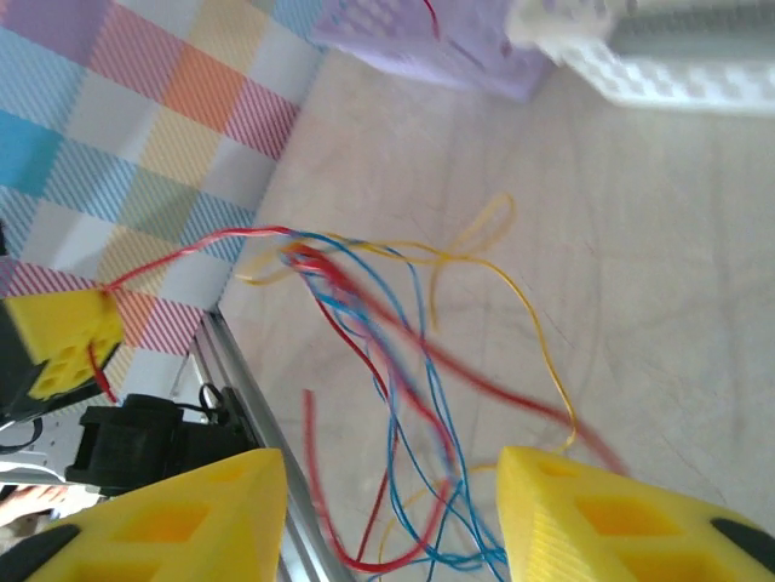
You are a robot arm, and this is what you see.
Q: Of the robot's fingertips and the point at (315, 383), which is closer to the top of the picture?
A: the point at (315, 383)
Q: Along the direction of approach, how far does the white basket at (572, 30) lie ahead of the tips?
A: 15.0 cm
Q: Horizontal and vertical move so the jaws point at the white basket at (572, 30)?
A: right by 7.5 cm, up by 8.3 cm
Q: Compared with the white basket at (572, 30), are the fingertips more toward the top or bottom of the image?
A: bottom
